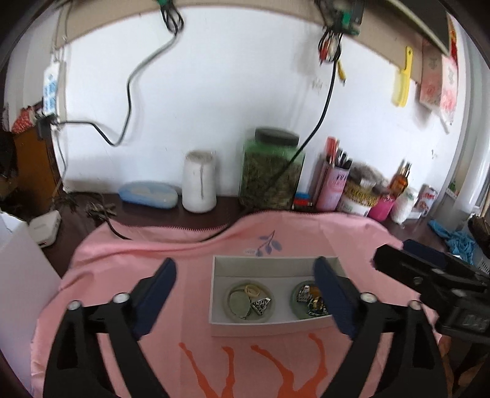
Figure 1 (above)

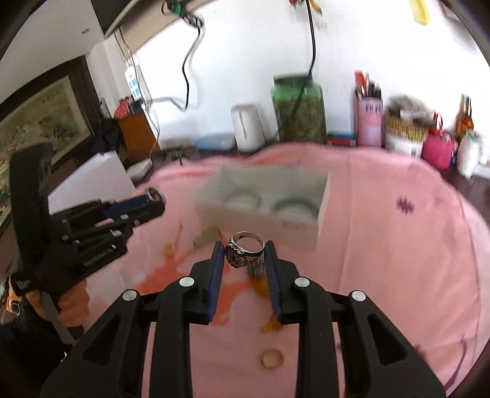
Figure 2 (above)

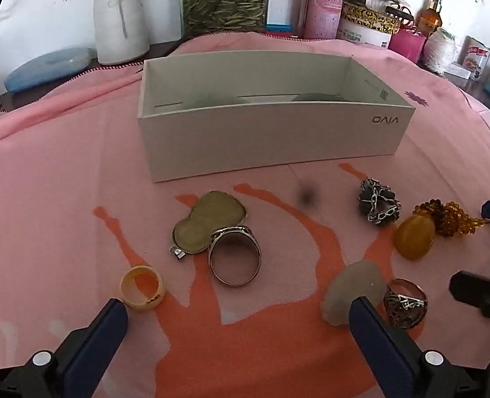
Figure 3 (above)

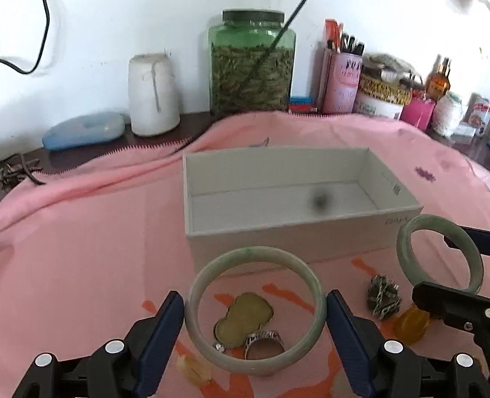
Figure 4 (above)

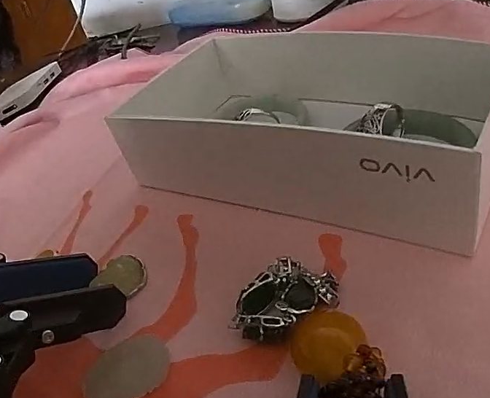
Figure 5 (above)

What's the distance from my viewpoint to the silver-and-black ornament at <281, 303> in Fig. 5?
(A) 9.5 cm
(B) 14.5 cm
(B)
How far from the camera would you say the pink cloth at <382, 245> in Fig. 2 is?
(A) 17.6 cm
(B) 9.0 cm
(A)
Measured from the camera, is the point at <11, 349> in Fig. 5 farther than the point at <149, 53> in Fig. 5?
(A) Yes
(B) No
(B)
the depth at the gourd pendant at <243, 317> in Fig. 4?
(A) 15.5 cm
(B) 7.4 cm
(A)
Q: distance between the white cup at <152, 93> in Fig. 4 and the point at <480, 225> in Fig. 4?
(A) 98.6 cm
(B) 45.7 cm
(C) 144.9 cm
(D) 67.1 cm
(B)
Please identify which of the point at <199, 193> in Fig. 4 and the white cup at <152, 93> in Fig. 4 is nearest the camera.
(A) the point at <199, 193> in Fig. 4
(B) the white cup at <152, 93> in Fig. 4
(A)
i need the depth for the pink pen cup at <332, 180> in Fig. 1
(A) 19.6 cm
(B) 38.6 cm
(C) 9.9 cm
(B)
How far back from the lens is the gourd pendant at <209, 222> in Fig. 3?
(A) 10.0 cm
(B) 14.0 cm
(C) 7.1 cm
(B)
